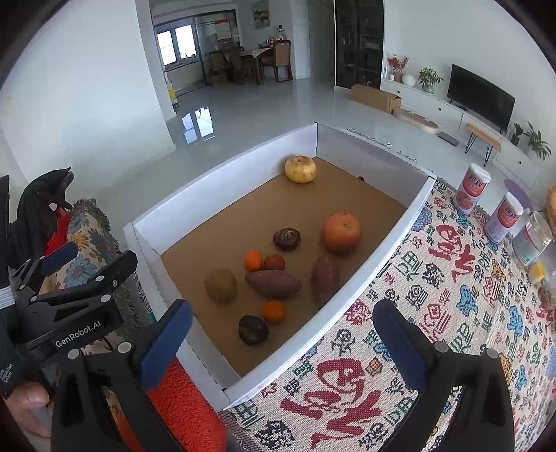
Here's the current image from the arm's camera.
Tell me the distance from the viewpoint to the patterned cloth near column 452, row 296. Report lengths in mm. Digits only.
278
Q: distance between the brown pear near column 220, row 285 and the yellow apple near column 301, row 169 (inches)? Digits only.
11
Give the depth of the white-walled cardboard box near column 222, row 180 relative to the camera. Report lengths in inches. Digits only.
15
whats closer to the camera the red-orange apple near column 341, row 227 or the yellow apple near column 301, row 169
red-orange apple
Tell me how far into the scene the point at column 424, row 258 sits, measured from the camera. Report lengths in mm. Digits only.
329
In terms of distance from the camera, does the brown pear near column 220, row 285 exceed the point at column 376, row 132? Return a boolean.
False
